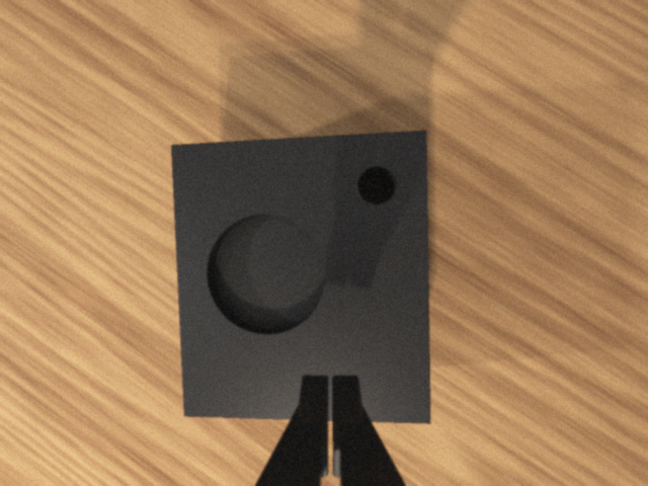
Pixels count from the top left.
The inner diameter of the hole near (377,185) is 1.5 centimetres.
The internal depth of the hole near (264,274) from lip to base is 0.7 centimetres.
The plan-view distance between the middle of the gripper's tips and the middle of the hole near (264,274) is 4.4 centimetres.
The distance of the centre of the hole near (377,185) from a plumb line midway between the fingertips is 7.1 centimetres.
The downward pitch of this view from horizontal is 84 deg.
